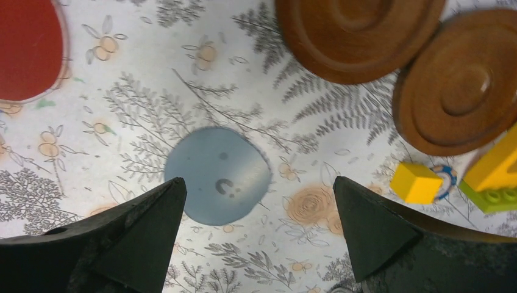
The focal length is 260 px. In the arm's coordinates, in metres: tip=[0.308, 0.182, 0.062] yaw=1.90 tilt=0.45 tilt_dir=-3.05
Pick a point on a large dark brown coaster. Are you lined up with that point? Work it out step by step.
Large dark brown coaster: pixel (354, 39)
Spot straight below the gripper: (251, 140)
Error right in the image: about 0.068 m
Error up in the image: about 0.072 m
Image right, in the arm's axes = (cos(yaw), sin(yaw)) = (cos(1.90), sin(1.90)) = (-0.323, 0.946)
Image up, in the arm's axes = (-sin(yaw), cos(yaw)) = (-0.946, -0.323)
Move = error right * image right + error up * image up = 0.068 * (-0.323, 0.946) + 0.072 * (-0.946, -0.323) = (-0.090, 0.041) m
Target = tip + move = (0.308, 0.182) + (-0.090, 0.041) = (0.218, 0.223) m
Distance to move = sqrt((-0.090)^2 + 0.041^2) = 0.099 m
Lined up (within 0.02 m)? 0.099 >= 0.02, so no
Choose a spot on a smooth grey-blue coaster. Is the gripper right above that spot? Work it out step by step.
Smooth grey-blue coaster: pixel (219, 164)
Spot straight below the gripper: (251, 140)
Error right in the image: about -0.026 m
Error up in the image: about -0.018 m
Image right, in the arm's axes = (cos(yaw), sin(yaw)) = (cos(1.90), sin(1.90)) = (-0.323, 0.946)
Image up, in the arm's axes = (-sin(yaw), cos(yaw)) = (-0.946, -0.323)
Move = error right * image right + error up * image up = -0.026 * (-0.323, 0.946) + (-0.018) * (-0.946, -0.323) = (0.025, -0.019) m
Target = tip + move = (0.308, 0.182) + (0.025, -0.019) = (0.333, 0.163) m
Distance to move = sqrt(0.025^2 + (-0.019)^2) = 0.031 m
Lined up (within 0.02 m)? 0.031 >= 0.02, so no
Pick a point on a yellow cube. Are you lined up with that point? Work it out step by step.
Yellow cube: pixel (415, 184)
Spot straight below the gripper: (251, 140)
Error right in the image: about 0.127 m
Error up in the image: about -0.035 m
Image right, in the arm's axes = (cos(yaw), sin(yaw)) = (cos(1.90), sin(1.90)) = (-0.323, 0.946)
Image up, in the arm's axes = (-sin(yaw), cos(yaw)) = (-0.946, -0.323)
Move = error right * image right + error up * image up = 0.127 * (-0.323, 0.946) + (-0.035) * (-0.946, -0.323) = (-0.008, 0.131) m
Target = tip + move = (0.308, 0.182) + (-0.008, 0.131) = (0.300, 0.313) m
Distance to move = sqrt((-0.008)^2 + 0.131^2) = 0.131 m
Lined up (within 0.02 m)? 0.131 >= 0.02, so no
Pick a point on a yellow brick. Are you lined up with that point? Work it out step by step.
Yellow brick: pixel (492, 174)
Spot straight below the gripper: (251, 140)
Error right in the image: about 0.198 m
Error up in the image: about -0.032 m
Image right, in the arm's axes = (cos(yaw), sin(yaw)) = (cos(1.90), sin(1.90)) = (-0.323, 0.946)
Image up, in the arm's axes = (-sin(yaw), cos(yaw)) = (-0.946, -0.323)
Move = error right * image right + error up * image up = 0.198 * (-0.323, 0.946) + (-0.032) * (-0.946, -0.323) = (-0.034, 0.198) m
Target = tip + move = (0.308, 0.182) + (-0.034, 0.198) = (0.274, 0.380) m
Distance to move = sqrt((-0.034)^2 + 0.198^2) = 0.201 m
Lined up (within 0.02 m)? 0.201 >= 0.02, so no
